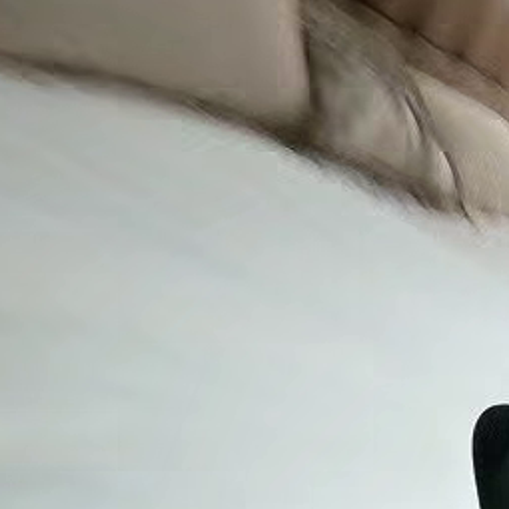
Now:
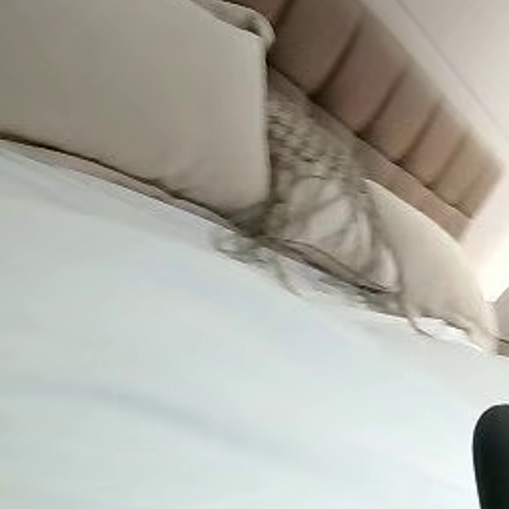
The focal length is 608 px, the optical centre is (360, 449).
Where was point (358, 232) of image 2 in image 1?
[408, 134]
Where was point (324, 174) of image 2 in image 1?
[367, 77]
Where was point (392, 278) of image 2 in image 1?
[447, 179]
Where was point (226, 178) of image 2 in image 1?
[262, 91]
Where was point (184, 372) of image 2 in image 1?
[197, 241]
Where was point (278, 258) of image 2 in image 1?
[323, 167]
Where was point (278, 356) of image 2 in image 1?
[295, 230]
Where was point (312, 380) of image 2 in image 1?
[330, 252]
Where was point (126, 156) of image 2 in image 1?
[163, 75]
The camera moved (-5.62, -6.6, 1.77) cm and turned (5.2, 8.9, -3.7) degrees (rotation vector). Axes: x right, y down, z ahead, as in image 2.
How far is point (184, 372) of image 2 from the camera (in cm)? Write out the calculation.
Match in image 1: (197, 241)
Lens distortion: small
Without the rotation = (197, 241) rotated by (-5.2, -8.9, 3.7) degrees = (109, 278)
Parallax in y = 278 - 372 = -94 px
Pixels from centre = 278 - 449 = -171 px
Depth = (focal length × move down - pixels from centre × move ahead) / parallax = (608 × (-6.6) - (-171) × 1.77) / (-94) = (-4012.8 - (-302.67)) / (-94) = -3710.13 / (-94) = 39.5 cm
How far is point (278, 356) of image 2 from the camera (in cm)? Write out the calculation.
Match in image 1: (295, 230)
Lens distortion: small
Without the rotation = (295, 230) rotated by (-5.2, -8.9, 3.7) degrees = (213, 279)
Parallax in y = 279 - 356 = -77 px
Pixels from centre = 279 - 449 = -170 px
Depth = (focal length × move down - pixels from centre × move ahead) / parallax = (608 × (-6.6) - (-170) × 1.77) / (-77) = (-4012.8 - (-300.9)) / (-77) = -3711.9 / (-77) = 48.2 cm
